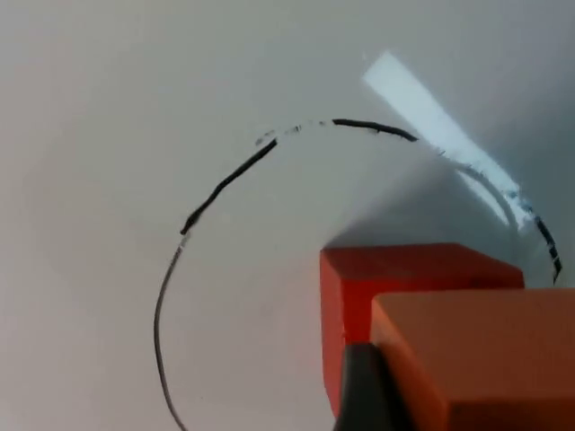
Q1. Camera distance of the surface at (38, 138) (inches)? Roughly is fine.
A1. The surface at (38, 138) sits about 7 in away.

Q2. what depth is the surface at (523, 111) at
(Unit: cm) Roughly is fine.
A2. 19 cm.

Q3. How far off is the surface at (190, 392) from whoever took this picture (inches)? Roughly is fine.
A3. It's roughly 8 in from the lens.

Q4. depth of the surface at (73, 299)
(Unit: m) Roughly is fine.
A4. Maybe 0.19 m.

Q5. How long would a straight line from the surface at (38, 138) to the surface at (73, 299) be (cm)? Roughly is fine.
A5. Somewhere around 6 cm.

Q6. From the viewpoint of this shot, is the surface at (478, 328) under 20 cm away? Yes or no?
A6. yes

